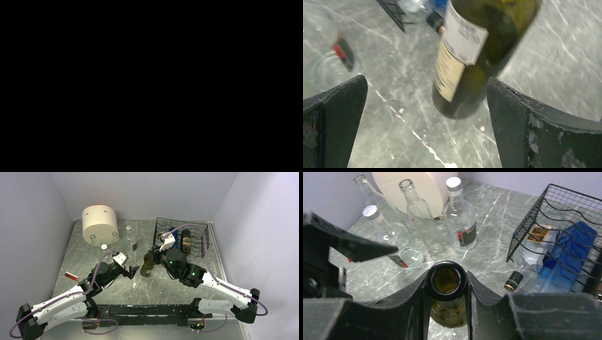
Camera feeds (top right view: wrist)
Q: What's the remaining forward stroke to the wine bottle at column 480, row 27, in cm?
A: 3.6 centimetres from the fingertips.
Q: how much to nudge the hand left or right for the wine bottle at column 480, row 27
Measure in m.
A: Should be 0.041 metres right.
